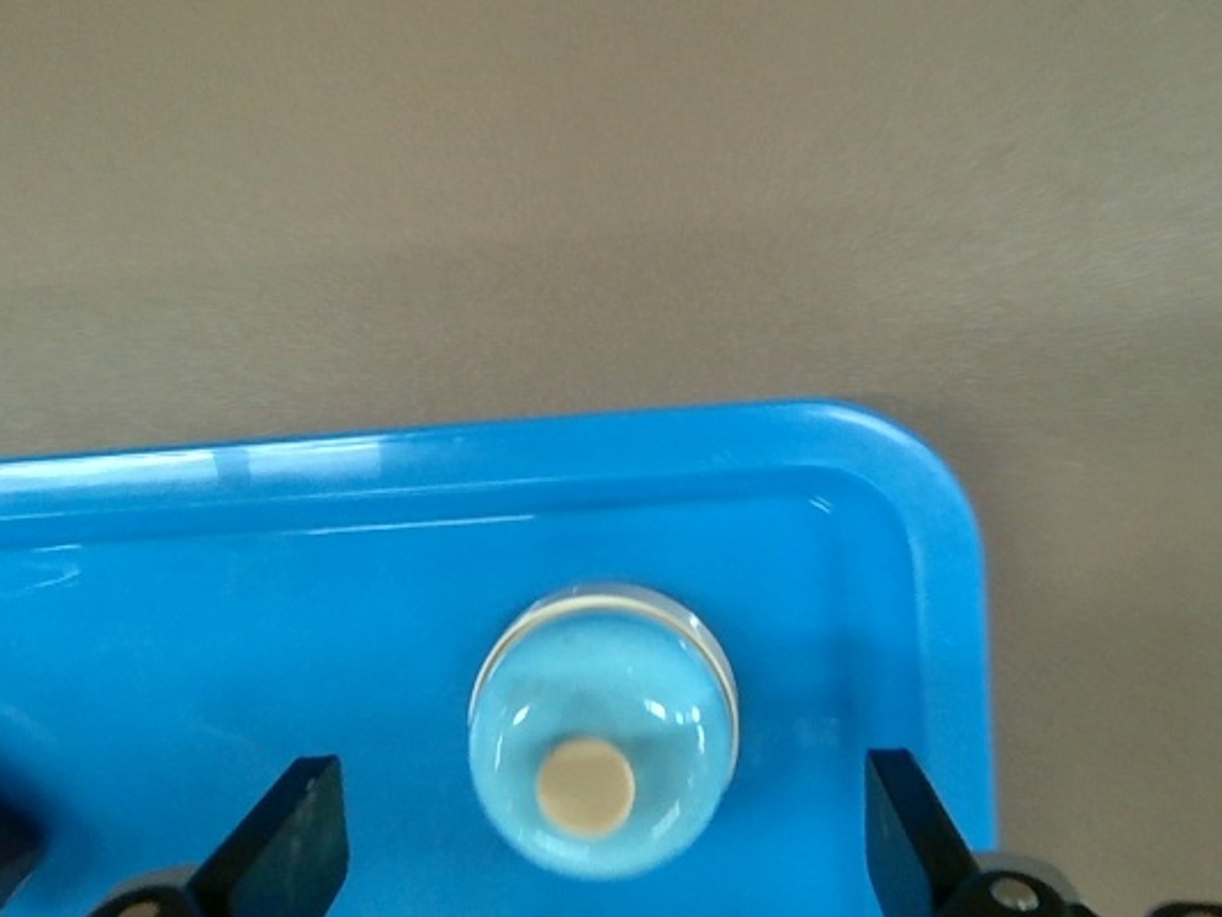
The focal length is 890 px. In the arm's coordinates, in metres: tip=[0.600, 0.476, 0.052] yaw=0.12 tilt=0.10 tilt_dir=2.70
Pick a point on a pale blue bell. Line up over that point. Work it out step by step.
Pale blue bell: at (604, 727)
Spot straight below the gripper: (613, 745)
Gap right in the image ≈ -0.003 m
Gap up in the image ≈ 0.003 m
Image right, in the arm's axes = (cos(yaw), sin(yaw)) = (cos(0.12), sin(0.12)) = (0.993, 0.120)
Image up, in the arm's axes = (-sin(yaw), cos(yaw)) = (-0.120, 0.993)
Move = gap right × image right + gap up × image up = -0.003 × (0.993, 0.120) + 0.003 × (-0.120, 0.993) = (-0.003, 0.003) m
Target = tip + move = (0.600, 0.476) + (-0.003, 0.003) = (0.597, 0.479) m
Distance to move = √((-0.003)² + 0.003²) = 0.004 m
Already lined up (within 0.02 m)? 0.004 < 0.02, so yes
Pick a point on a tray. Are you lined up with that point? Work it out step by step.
Tray: at (931, 555)
Spot straight below the gripper: (613, 745)
Gap right in the image ≈ 0.064 m
Gap up in the image ≈ 0.036 m
Image right, in the arm's axes = (cos(yaw), sin(yaw)) = (cos(0.12), sin(0.12)) = (0.993, 0.120)
Image up, in the arm's axes = (-sin(yaw), cos(yaw)) = (-0.120, 0.993)
Move = gap right × image right + gap up × image up = 0.064 × (0.993, 0.120) + 0.036 × (-0.120, 0.993) = (0.059, 0.043) m
Target = tip + move = (0.600, 0.476) + (0.059, 0.043) = (0.659, 0.519) m
Distance to move = √(0.059² + 0.043²) = 0.073 m
Lined up (within 0.02 m)? 0.073 ≥ 0.02, so no
